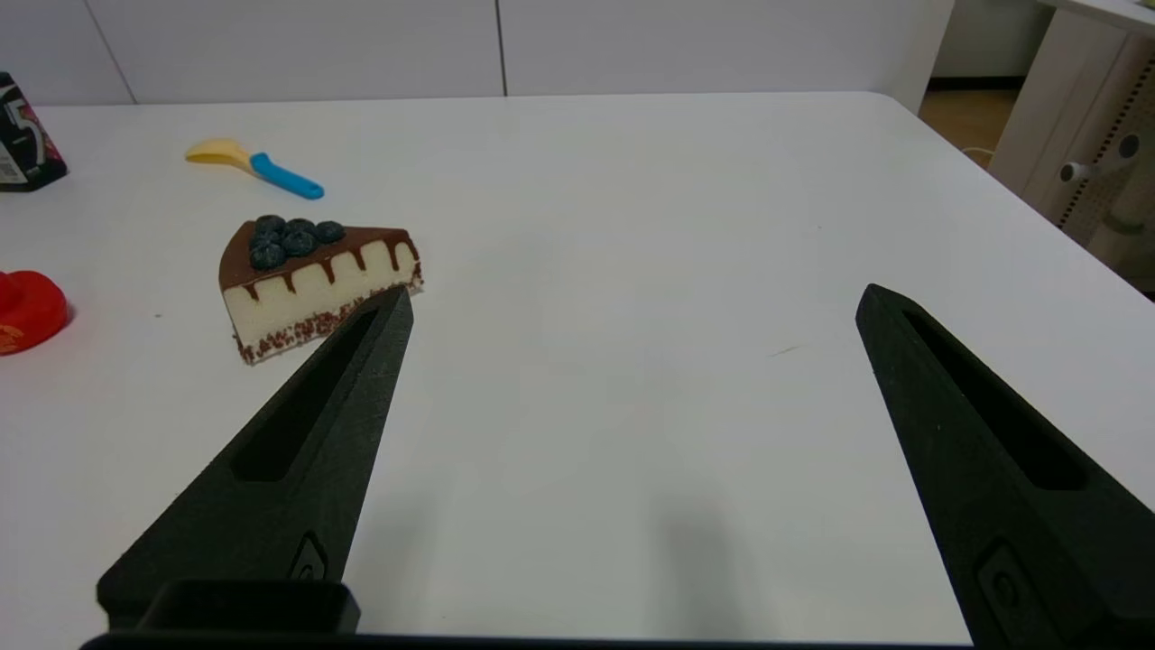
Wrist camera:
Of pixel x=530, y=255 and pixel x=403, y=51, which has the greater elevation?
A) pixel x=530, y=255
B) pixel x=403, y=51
B)
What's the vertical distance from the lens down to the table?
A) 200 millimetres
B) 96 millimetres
A)
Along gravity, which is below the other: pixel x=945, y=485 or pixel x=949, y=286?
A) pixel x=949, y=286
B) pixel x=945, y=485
A)
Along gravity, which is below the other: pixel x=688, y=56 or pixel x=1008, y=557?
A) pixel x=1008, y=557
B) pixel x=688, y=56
B)
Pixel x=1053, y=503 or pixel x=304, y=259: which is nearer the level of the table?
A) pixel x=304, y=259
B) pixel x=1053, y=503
A)
